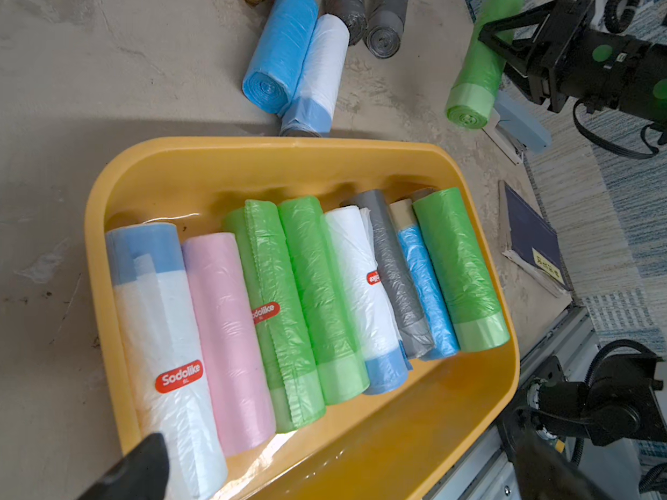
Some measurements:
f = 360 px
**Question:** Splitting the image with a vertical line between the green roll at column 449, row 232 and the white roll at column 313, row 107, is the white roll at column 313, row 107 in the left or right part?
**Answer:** left

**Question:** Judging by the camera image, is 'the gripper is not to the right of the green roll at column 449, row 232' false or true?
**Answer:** true

